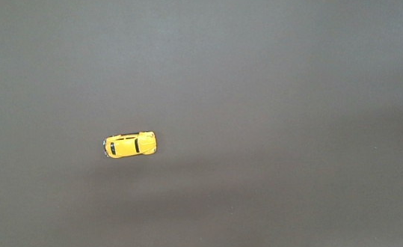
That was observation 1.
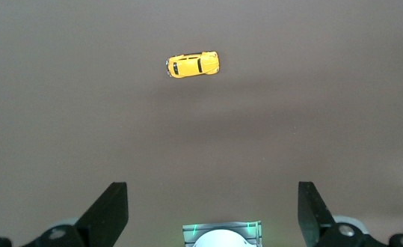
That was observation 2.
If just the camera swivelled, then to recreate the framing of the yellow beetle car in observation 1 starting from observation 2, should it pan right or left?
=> right
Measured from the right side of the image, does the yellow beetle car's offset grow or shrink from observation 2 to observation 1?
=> grow
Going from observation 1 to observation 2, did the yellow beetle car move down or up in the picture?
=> up
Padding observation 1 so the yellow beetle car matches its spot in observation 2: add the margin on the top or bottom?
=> bottom
